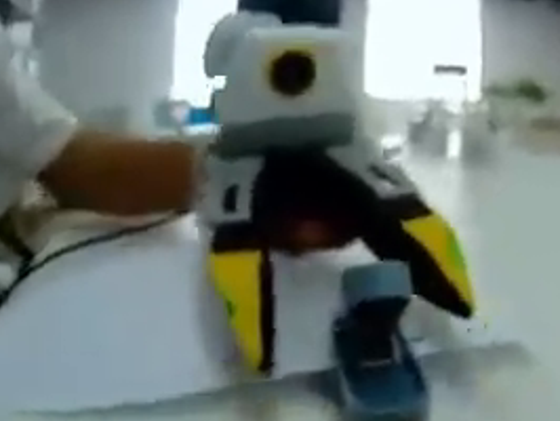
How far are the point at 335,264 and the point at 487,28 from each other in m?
5.87

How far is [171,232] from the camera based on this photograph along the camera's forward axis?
16.86 inches

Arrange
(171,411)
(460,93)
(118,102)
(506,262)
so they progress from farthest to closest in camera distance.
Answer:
(118,102) > (460,93) > (506,262) > (171,411)

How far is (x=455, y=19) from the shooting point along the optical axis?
4977 mm

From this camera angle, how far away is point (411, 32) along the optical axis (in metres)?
4.93

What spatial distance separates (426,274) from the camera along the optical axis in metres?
0.18

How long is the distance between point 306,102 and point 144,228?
1.018ft

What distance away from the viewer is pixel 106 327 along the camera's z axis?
0.24m

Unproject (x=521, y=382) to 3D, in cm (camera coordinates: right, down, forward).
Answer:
(9.0, 6.8, 14.6)

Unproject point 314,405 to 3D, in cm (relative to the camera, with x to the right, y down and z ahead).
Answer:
(1.0, 7.3, 15.8)

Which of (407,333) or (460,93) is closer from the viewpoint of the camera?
(407,333)

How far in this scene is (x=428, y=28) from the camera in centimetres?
495.6

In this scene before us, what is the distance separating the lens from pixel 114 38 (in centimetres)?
437.9

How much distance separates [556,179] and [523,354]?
1.522 feet

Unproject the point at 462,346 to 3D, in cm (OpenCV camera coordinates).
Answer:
(7.9, 6.1, 18.0)

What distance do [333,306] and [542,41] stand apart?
21.122ft

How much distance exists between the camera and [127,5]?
170.67 inches

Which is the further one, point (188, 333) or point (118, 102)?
point (118, 102)

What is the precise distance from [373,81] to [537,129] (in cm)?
429.6

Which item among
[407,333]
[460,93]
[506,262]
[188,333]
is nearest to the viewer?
[407,333]

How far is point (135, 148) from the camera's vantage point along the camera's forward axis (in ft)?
1.33

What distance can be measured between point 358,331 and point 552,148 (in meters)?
0.88

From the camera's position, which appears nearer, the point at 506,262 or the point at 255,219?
the point at 255,219
